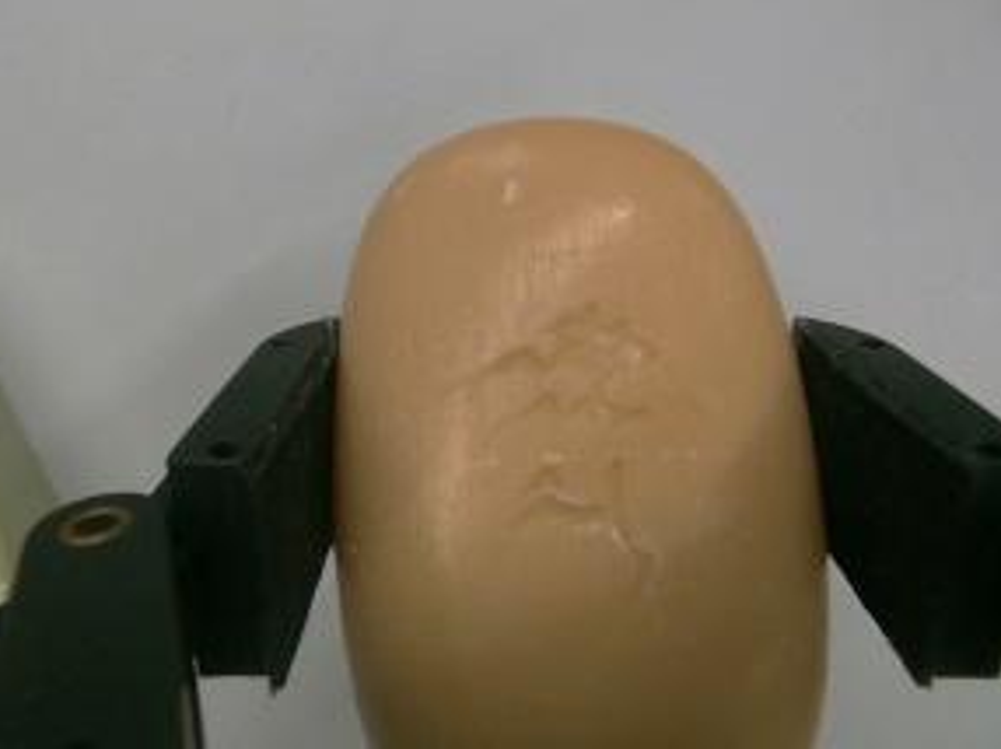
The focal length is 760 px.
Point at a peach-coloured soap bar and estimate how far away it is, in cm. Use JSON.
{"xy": [582, 554], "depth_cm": 7.3}
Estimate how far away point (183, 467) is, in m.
0.067
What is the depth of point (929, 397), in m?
0.077
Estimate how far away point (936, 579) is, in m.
0.070
